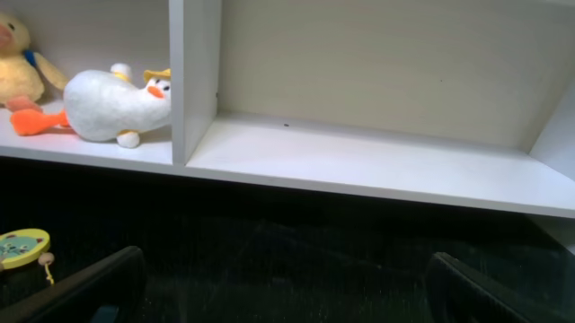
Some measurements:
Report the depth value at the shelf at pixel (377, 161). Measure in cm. The shelf at pixel (377, 161) sits about 37.2 centimetres away.
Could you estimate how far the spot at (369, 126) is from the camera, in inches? Estimated at 19.0 inches.
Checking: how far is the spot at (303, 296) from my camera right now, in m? Somewhere near 0.283 metres.
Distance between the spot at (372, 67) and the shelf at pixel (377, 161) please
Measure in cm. ~16.0 centimetres
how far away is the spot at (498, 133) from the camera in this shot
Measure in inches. The depth is 19.5 inches.
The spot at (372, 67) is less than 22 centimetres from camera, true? no
